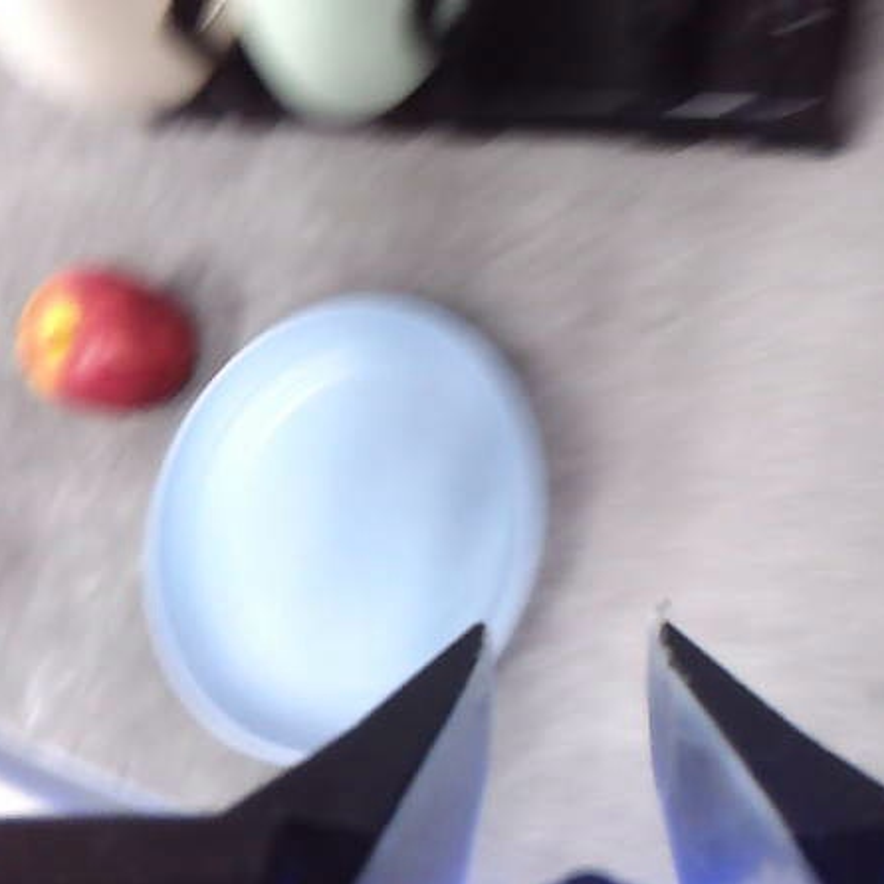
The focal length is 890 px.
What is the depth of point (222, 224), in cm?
47.6
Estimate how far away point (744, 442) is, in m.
0.340
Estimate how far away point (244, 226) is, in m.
0.470
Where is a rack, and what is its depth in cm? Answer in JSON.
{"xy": [581, 60], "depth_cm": 38.9}
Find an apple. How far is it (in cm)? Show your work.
Location: (106, 337)
Endpoints: (101, 411), (113, 267)
Apparent size = sqrt((113 - 101)^2 + (411 - 267)^2) = 144 px
True size ≈ 7.0 cm
Depth = focal length * true size / apparent size = 890 * 7.0 / 144 = 43.3 cm
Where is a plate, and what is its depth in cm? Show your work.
Location: (343, 514)
Endpoints: (147, 613), (532, 416)
Apparent size = sqrt((532 - 147)^2 + (613 - 416)^2) = 432 px
True size ≈ 19.6 cm
Depth = focal length * true size / apparent size = 890 * 19.6 / 432 = 40.4 cm
